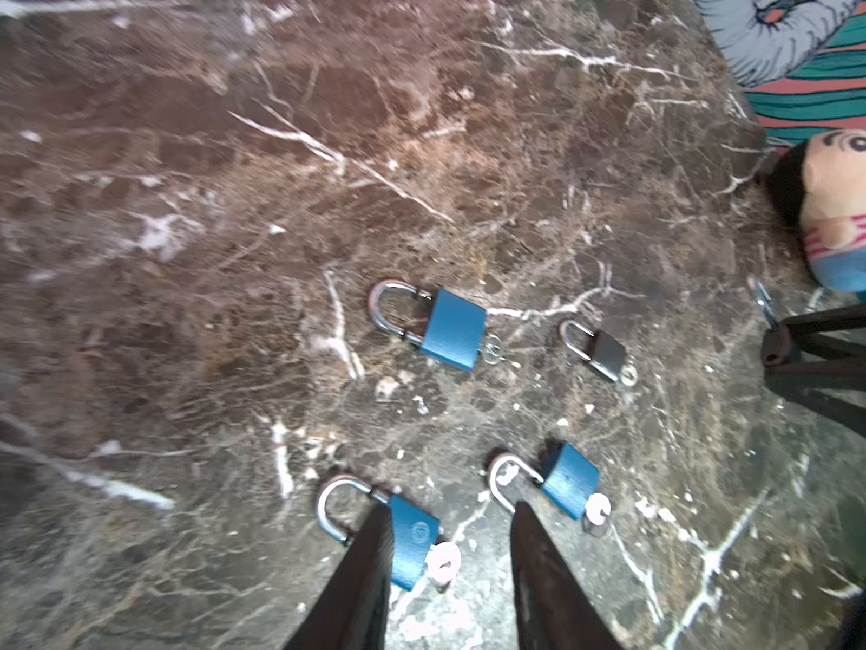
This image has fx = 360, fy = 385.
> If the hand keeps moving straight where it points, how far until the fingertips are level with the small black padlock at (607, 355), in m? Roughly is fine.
0.19 meters
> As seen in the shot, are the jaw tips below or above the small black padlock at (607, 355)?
below
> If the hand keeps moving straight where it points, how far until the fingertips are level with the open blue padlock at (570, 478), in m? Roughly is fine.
0.11 meters
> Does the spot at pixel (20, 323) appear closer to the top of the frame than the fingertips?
yes
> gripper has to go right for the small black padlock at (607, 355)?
yes
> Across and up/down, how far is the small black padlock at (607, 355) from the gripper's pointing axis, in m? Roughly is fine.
right by 0.13 meters, down by 0.07 meters
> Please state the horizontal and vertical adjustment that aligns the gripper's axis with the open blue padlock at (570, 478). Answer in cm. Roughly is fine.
right by 9 centimeters, down by 12 centimeters
